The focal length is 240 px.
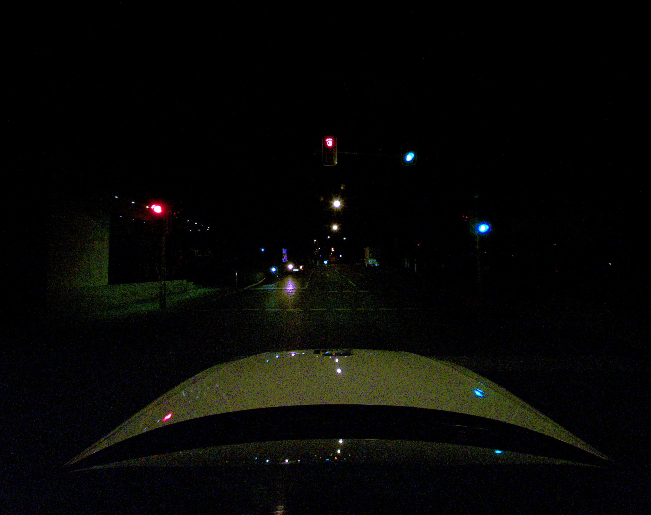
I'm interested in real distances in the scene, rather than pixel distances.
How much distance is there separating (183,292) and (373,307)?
8.41 m

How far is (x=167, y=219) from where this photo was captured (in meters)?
7.84

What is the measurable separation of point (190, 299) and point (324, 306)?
17.1ft

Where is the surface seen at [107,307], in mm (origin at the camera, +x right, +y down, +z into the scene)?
(-6631, 1504, 7254)

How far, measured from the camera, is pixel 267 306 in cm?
790

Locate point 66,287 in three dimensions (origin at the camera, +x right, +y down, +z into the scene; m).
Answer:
(-6.68, 0.78, 6.17)

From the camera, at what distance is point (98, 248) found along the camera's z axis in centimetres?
704

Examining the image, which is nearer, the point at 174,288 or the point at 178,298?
the point at 178,298

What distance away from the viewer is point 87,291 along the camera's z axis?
6704 mm

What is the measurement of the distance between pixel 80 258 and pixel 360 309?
25.4 feet

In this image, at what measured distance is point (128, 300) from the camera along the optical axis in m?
8.05

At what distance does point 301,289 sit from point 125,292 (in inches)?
266

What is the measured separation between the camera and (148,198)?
8.96 metres

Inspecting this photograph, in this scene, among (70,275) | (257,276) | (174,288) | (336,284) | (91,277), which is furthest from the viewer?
(257,276)

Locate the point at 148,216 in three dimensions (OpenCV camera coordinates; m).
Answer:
(-6.66, -1.42, 8.94)

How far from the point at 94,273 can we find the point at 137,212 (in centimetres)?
248

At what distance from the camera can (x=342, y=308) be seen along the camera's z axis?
7.34m

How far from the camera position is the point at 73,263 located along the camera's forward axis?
6361mm

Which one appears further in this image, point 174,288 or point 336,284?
point 336,284

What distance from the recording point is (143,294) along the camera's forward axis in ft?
28.2

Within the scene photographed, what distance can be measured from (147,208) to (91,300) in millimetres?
3055

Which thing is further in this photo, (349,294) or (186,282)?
(186,282)

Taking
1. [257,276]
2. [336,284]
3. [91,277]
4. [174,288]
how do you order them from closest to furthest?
1. [91,277]
2. [174,288]
3. [336,284]
4. [257,276]
